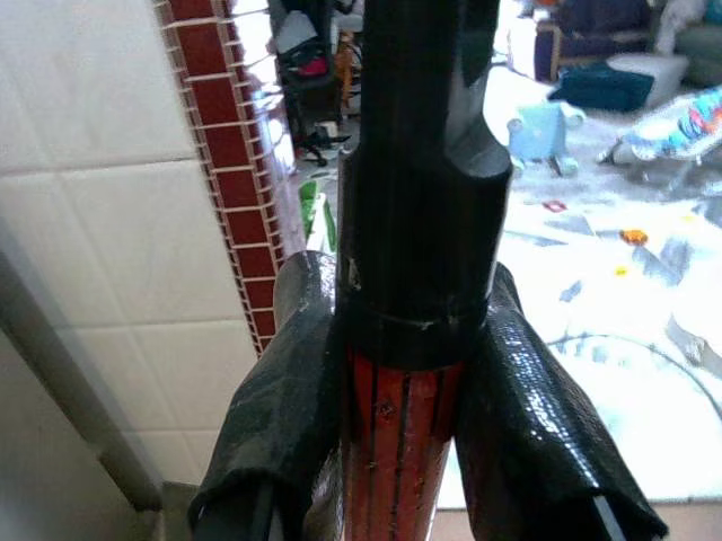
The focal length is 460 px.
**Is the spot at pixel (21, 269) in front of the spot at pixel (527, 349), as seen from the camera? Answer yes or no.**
No

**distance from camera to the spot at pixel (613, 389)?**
103.7 cm

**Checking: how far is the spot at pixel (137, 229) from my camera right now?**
55.1 cm

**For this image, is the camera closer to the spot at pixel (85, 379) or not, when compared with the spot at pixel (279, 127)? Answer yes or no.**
No

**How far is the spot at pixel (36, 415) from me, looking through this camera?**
56.1 cm

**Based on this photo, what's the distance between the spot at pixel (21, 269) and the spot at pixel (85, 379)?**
19.8 cm

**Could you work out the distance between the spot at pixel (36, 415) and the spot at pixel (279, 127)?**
46.0 cm

